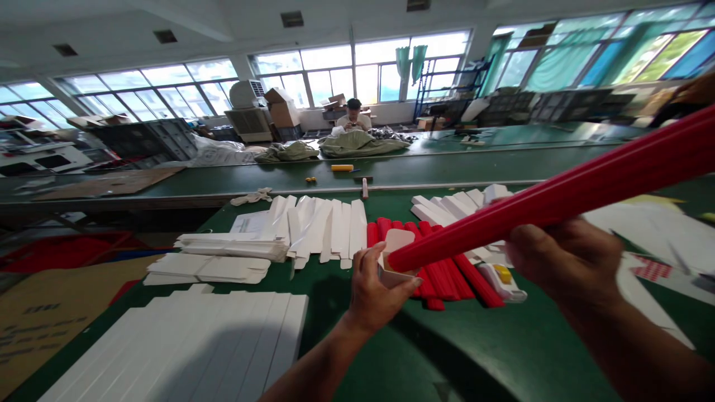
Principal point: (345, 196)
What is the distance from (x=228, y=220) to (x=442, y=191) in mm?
1190

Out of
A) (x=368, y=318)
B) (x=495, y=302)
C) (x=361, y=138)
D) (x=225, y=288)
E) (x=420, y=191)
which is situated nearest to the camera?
(x=368, y=318)

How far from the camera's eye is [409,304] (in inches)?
18.52

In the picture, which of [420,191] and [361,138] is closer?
[420,191]

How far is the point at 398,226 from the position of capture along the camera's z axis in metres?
0.666

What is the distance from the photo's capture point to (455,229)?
7.15 inches

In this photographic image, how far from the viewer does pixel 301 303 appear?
1.492 feet

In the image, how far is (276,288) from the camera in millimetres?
519

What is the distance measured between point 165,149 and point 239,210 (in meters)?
2.452

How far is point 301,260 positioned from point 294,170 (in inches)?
47.01

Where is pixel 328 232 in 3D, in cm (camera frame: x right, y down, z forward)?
(-6.8, 19.2, 68.2)

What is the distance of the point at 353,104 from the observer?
2048 mm

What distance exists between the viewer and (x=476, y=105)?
5647 millimetres

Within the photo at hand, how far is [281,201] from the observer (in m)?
0.922

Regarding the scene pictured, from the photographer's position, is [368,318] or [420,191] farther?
[420,191]

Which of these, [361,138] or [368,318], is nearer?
[368,318]

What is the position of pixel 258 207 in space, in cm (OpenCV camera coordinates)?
(-48.5, 8.6, 95.7)

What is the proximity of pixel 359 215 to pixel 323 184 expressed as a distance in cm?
49.5

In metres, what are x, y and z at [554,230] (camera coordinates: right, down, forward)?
(0.179, 0.039, 0.145)

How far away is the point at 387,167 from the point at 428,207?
728 mm

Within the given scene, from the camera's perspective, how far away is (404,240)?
264mm

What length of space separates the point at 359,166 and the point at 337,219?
826 millimetres

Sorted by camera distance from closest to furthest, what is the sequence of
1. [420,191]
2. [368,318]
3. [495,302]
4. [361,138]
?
[368,318], [495,302], [420,191], [361,138]
